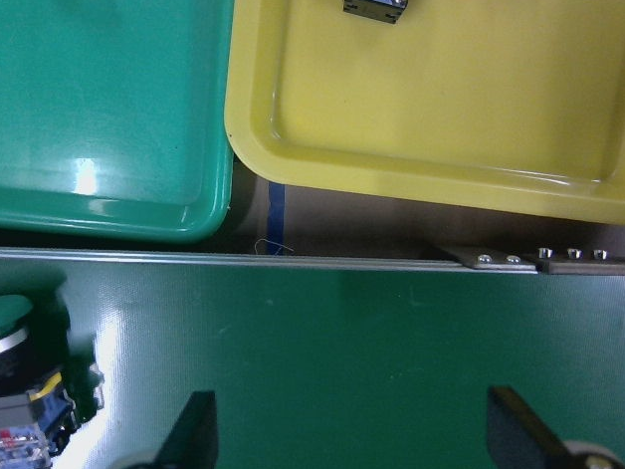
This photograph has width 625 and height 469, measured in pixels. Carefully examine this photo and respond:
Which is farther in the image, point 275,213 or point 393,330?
point 275,213

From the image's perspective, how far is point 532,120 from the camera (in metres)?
0.283

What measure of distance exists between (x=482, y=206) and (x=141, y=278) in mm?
185

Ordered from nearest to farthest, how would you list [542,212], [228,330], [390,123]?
[228,330], [542,212], [390,123]

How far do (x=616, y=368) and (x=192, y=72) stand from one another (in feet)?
0.927

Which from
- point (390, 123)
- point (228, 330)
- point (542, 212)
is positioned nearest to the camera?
point (228, 330)

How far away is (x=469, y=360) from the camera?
0.756ft

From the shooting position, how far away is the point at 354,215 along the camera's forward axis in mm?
291

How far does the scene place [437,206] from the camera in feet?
0.954

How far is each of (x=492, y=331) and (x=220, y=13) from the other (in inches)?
8.84

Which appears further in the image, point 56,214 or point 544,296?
point 56,214

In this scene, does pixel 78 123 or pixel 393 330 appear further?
pixel 78 123

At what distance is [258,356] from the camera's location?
0.228 metres

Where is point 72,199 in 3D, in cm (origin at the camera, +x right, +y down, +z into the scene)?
(-14.6, -2.1, 28.0)

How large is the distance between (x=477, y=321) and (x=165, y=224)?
17.8 centimetres

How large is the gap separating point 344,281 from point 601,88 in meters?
0.205

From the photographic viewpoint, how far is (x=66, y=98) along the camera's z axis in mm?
276

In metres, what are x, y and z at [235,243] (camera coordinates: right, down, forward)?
(-0.049, 0.006, 0.292)

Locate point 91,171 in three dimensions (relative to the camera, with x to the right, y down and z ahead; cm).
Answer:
(-13.5, -3.8, 28.3)

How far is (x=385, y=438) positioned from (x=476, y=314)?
0.078 m

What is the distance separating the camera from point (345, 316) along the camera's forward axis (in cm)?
22.6

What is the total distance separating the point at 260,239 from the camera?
0.292 meters

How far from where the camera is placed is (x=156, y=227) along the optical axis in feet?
0.871
